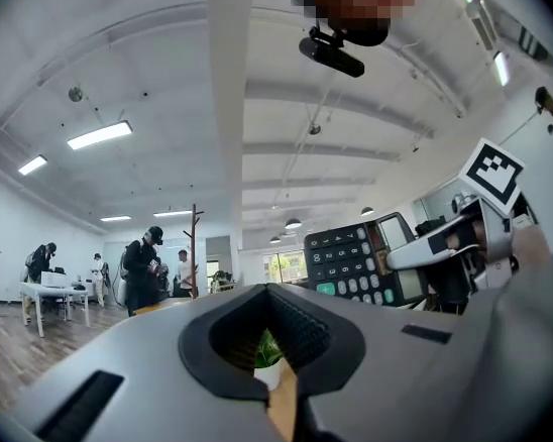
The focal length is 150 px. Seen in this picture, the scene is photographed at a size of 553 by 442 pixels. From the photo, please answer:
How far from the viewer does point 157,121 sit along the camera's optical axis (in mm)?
2091

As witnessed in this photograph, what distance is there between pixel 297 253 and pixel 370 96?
638.0cm

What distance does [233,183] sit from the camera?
1.852 metres

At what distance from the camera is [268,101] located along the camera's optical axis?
7.027 feet

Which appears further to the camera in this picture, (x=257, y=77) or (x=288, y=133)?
(x=288, y=133)

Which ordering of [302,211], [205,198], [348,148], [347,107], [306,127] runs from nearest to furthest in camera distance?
[347,107]
[306,127]
[348,148]
[205,198]
[302,211]

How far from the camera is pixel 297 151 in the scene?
12.376 ft

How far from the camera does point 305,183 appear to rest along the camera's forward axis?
5416 mm

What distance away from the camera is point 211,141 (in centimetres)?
299.8

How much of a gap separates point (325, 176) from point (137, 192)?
22.296ft

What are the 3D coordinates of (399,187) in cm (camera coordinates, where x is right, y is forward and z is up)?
(502.2, 524.8, 130.2)

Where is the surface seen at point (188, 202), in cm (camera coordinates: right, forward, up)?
(-343.8, 534.8, 70.4)

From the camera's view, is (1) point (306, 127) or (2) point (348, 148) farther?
(2) point (348, 148)

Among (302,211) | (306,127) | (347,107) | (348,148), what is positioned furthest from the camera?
(302,211)

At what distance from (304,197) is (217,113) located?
5831 millimetres

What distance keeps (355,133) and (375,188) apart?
3600mm

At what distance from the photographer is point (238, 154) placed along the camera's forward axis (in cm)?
136.9

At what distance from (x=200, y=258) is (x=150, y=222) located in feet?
8.112

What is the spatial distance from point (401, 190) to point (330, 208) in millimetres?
3302

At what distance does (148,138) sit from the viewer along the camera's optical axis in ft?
7.787

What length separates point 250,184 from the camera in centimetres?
499.8

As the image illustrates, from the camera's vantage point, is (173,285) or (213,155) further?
(173,285)

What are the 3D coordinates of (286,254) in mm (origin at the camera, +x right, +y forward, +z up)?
(453, 7039, -1581)
